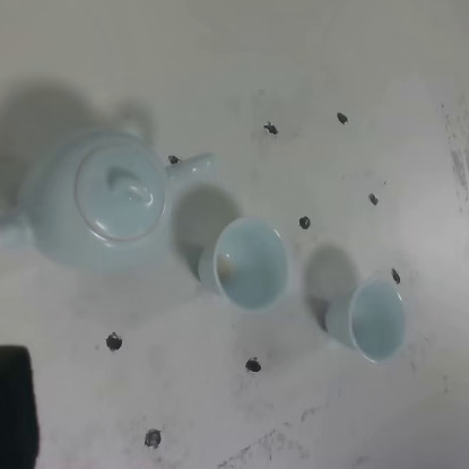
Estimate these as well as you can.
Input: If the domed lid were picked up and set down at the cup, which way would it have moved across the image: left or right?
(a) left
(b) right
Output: (b)
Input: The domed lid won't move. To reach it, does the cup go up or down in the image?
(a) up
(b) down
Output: (a)
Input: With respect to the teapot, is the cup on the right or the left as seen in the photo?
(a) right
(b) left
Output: (a)
